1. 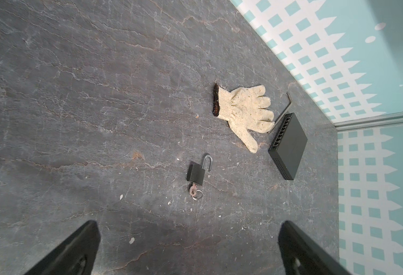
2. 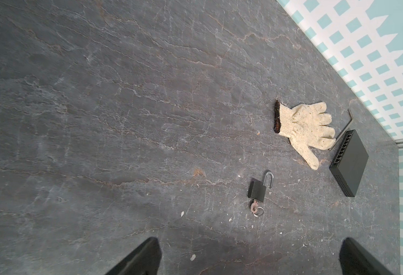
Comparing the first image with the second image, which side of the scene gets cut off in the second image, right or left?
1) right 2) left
1
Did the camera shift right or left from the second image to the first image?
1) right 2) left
1
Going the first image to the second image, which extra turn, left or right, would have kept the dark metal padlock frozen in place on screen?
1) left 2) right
2
